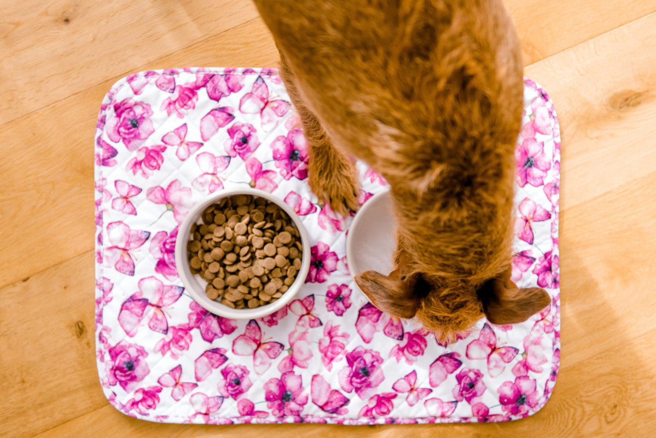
**farther from camera: point x=499, y=306 than the quilted placemat?**
no

**Less than 20cm from the camera: is that where point x=434, y=109 is?**
no

**Give me the direct distance from the white ceramic bowl @ x=200, y=283 to point x=431, y=84. [centimetres] Roughly is fine. Tell me briefly.**
The straight-line distance between the white ceramic bowl @ x=200, y=283 and point x=431, y=84 is 35cm.

